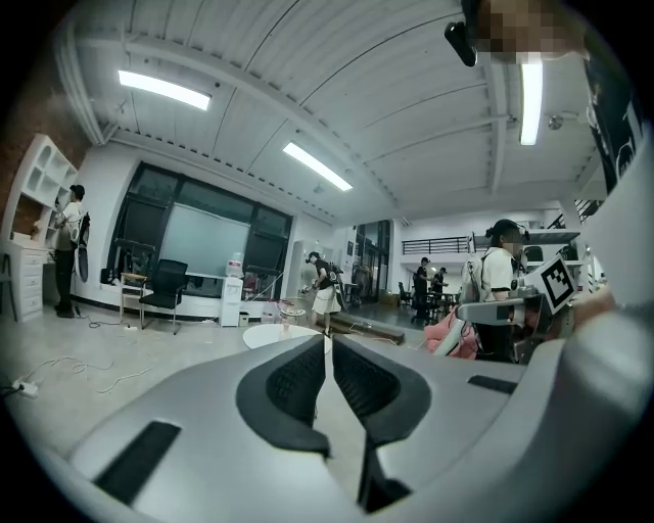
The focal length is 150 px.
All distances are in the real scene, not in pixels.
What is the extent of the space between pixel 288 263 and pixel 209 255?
5.547 ft

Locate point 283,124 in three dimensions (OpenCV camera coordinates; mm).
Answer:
(-592, -1777, 1575)

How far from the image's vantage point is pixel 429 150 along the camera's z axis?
1.658 meters

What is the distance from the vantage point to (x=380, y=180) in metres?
2.538

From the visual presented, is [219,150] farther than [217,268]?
No

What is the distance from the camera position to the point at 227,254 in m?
2.845

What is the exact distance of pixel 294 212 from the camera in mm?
3698

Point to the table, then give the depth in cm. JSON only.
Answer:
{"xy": [271, 335], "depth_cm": 88.3}

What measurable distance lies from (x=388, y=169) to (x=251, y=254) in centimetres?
314.7

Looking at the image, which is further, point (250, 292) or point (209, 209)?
point (250, 292)

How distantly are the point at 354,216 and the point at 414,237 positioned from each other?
3.572 metres

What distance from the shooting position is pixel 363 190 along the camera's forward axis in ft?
9.623

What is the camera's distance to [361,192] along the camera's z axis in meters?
3.019

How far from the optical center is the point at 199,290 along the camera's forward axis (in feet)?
7.983

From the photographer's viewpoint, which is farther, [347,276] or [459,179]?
[347,276]

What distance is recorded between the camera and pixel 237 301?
2.394 m

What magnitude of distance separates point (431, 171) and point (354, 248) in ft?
11.082

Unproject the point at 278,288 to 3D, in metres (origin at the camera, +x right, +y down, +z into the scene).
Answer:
(-1.226, 0.666, 3.602)
